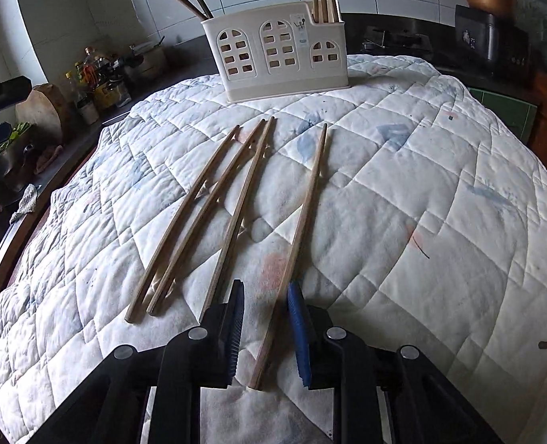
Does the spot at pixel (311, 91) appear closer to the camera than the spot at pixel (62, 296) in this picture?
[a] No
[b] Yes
a
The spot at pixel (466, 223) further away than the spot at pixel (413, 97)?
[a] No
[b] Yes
a
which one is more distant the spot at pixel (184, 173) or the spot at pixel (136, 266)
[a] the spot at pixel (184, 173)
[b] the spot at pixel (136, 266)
a
